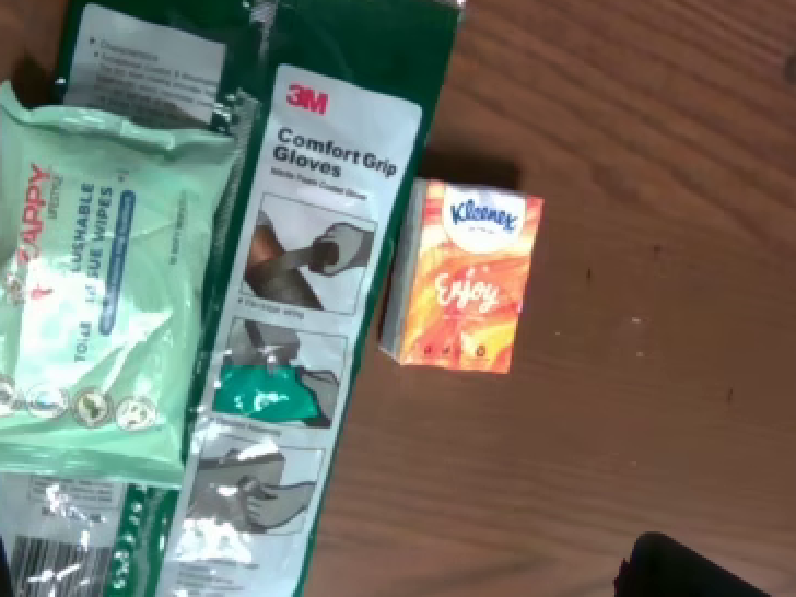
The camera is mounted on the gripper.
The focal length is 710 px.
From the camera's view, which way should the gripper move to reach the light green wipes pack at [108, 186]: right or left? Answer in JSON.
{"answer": "left"}
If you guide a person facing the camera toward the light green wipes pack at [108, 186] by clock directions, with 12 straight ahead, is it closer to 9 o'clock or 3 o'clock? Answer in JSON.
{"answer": "3 o'clock"}
